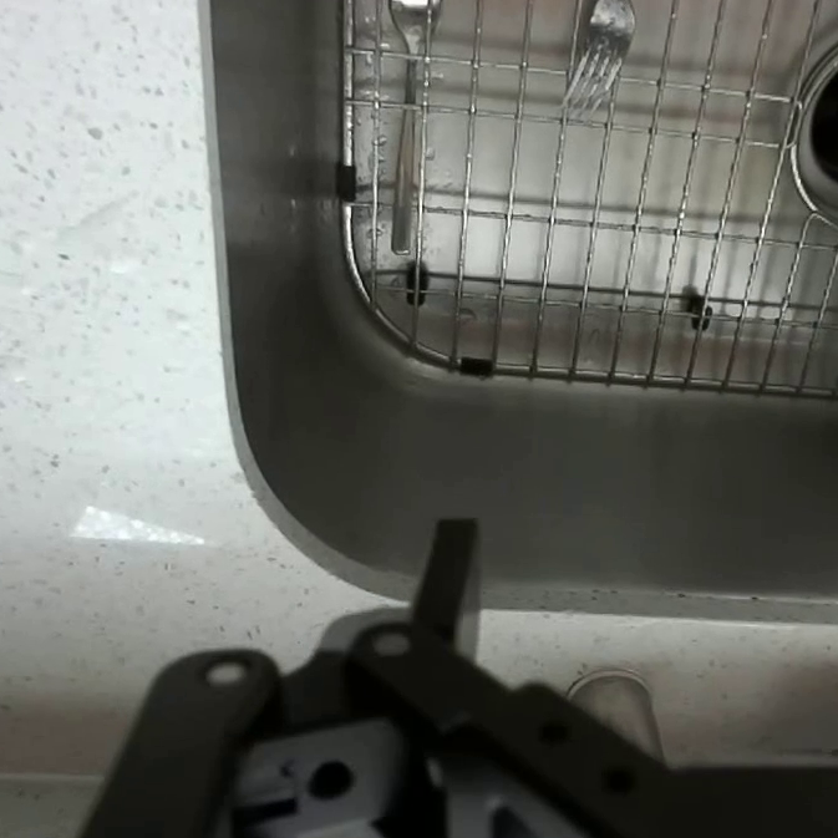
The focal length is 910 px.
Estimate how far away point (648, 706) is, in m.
0.463
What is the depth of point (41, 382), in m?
0.358
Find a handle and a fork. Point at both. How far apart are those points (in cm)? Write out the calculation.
Handle: at (407, 188), depth: about 55.0 cm
Fork: at (595, 85), depth: about 52.5 cm
Difference across the image: about 12.4 cm
Depth difference = 55.0 - 52.5 = 2.5 cm
Straight-line distance = sqrt(difference across the image^2 + depth difference^2) = sqrt(12.4^2 + 2.5^2) = 12.6 cm
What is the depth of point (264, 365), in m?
0.416
